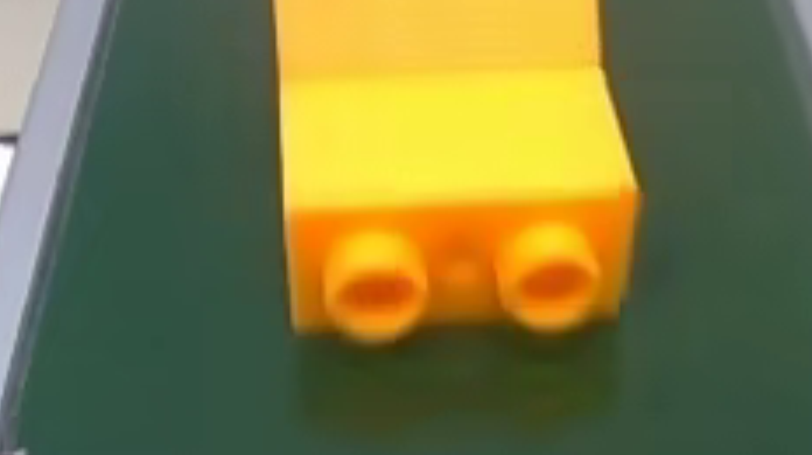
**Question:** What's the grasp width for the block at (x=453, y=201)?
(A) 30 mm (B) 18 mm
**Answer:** A

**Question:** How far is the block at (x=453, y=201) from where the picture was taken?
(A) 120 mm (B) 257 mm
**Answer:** A

